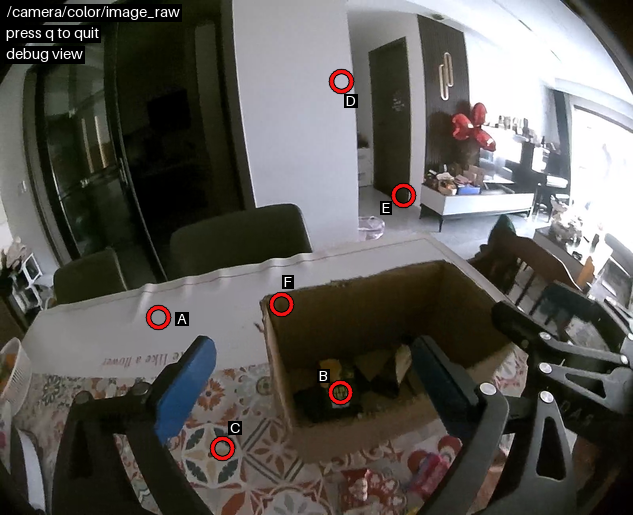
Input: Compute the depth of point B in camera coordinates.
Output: About 26.6 centimetres.
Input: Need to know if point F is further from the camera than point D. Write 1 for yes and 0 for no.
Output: 0
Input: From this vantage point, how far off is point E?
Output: About 274.7 centimetres.
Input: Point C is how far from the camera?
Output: About 23.5 centimetres.
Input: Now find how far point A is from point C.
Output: About 32.8 centimetres.
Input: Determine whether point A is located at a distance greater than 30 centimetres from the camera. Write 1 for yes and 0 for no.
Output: 1
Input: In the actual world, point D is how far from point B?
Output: About 134.3 centimetres.
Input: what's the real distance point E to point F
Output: About 290.0 centimetres.
